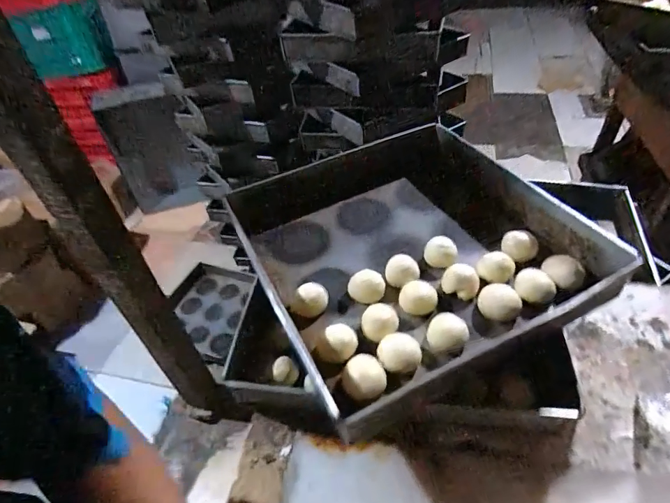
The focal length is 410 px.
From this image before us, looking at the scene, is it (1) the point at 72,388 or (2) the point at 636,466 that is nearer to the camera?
(1) the point at 72,388

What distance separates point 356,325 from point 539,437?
244 mm

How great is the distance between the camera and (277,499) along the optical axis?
0.467 meters

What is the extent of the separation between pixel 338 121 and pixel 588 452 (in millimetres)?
998

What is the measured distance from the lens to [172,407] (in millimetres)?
1554

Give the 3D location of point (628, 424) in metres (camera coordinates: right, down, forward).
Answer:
(0.356, 0.210, 0.494)

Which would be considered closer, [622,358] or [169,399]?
[622,358]

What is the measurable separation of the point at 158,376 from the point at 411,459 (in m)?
1.311

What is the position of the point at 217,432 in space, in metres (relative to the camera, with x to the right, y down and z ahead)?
(-0.427, 0.657, 1.478)

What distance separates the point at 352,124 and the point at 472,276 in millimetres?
754

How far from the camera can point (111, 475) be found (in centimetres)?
32.9

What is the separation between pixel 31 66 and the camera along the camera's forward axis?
0.581 metres

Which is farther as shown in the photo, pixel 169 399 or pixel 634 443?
pixel 169 399

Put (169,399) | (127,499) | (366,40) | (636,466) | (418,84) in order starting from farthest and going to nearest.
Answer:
(169,399), (418,84), (366,40), (636,466), (127,499)

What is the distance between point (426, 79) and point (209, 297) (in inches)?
50.11

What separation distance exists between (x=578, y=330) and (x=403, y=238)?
0.932 ft

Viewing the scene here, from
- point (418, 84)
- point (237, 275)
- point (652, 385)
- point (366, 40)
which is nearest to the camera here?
point (652, 385)

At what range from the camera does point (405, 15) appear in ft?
3.346

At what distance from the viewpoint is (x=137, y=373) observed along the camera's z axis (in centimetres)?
151.6

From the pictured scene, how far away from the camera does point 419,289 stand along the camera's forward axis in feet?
1.769

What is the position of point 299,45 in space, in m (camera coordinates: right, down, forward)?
(-0.088, -0.514, 1.014)

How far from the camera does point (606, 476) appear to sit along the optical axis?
0.457 metres

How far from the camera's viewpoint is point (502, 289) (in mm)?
519
